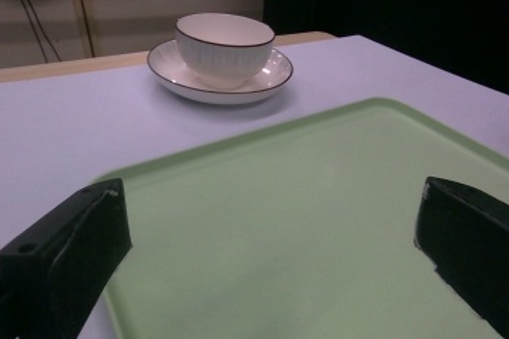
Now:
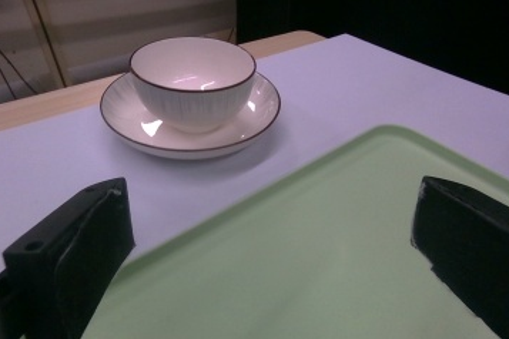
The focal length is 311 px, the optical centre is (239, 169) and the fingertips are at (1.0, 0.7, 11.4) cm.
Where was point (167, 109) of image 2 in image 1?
[202, 60]
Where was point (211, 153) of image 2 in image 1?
[233, 97]
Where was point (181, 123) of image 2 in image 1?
[212, 75]
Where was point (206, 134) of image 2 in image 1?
[228, 90]
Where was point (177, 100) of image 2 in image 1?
[211, 52]
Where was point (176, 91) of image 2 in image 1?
[211, 44]
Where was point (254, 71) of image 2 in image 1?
[273, 40]
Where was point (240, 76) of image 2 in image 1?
[261, 40]
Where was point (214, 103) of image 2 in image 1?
[239, 58]
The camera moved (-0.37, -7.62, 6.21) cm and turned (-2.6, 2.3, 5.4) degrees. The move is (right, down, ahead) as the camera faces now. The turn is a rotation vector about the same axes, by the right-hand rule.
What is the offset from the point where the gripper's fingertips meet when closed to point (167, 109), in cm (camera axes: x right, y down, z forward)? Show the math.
Match in image 1: (202, 60)
Lens distortion: small
Without the rotation = (202, 60) rotated by (2.6, -2.3, -5.4) degrees = (178, 48)
Shift in y = 48 - 109 = -61 px
Pixels from centre = 48 - 169 = -121 px
Depth = (focal length · move down - pixels from centre · move ahead) / shift = (311 · (-7.62) - (-121) · 6.21) / (-61) = (-2369.82 - (-751.41)) / (-61) = -1618.41 / (-61) = 26.5 cm
Right of the camera = (x - centre x) · depth / focal length = (167 - 239) · 26.5 / 311 = -6.1 cm
Down from the camera = (y - centre y) · depth / focal length = (109 - 169) · 26.5 / 311 = -5.1 cm
Offset = (right, down, depth) - fingertips = (-6.1, -5.1, 26.5) - (1.0, 0.7, 11.4) = (-7.1, -5.8, 15.1) cm
Between the fingers? no
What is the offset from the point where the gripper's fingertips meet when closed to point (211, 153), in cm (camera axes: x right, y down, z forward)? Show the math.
Match in image 1: (233, 97)
Lens distortion: small
Without the rotation = (233, 97) rotated by (2.6, -2.3, -5.4) degrees = (213, 83)
Shift in y = 83 - 153 = -70 px
Pixels from centre = 83 - 169 = -86 px
Depth = (focal length · move down - pixels from centre · move ahead) / shift = (311 · (-7.62) - (-86) · 6.21) / (-70) = (-2369.82 - (-534.06)) / (-70) = -1835.76 / (-70) = 26.2 cm
Right of the camera = (x - centre x) · depth / focal length = (211 - 239) · 26.2 / 311 = -2.4 cm
Down from the camera = (y - centre y) · depth / focal length = (153 - 169) · 26.2 / 311 = -1.3 cm
Offset = (right, down, depth) - fingertips = (-2.4, -1.3, 26.2) - (1.0, 0.7, 11.4) = (-3.4, -2.0, 14.8) cm
Between the fingers? no
